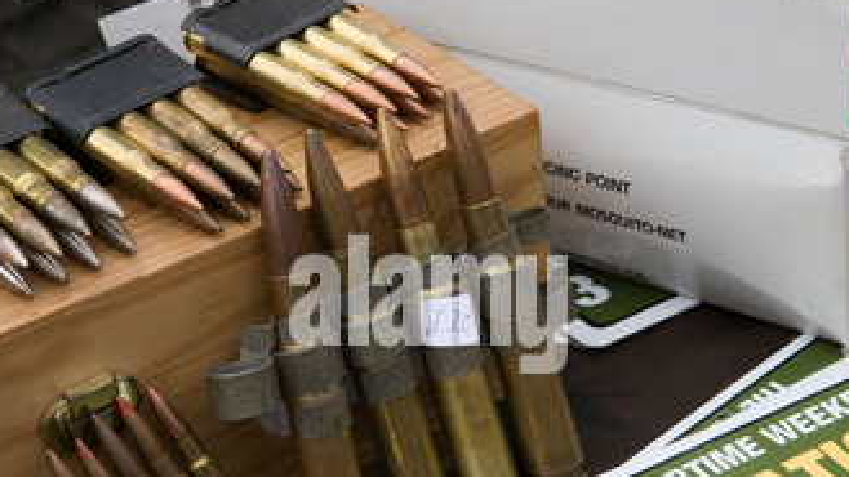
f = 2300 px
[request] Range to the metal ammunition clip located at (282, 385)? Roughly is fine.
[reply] Around 718 mm.
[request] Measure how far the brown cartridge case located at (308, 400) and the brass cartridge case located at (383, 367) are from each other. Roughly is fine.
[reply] 27 mm or so.
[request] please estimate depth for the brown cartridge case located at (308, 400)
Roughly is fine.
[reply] It's 717 mm away.
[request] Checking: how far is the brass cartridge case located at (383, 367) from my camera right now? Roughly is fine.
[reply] That's 727 mm.
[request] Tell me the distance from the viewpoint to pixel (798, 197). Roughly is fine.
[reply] About 791 mm.
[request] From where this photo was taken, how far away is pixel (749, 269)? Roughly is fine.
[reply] About 821 mm from the camera.
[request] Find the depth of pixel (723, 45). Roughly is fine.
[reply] Its depth is about 784 mm.
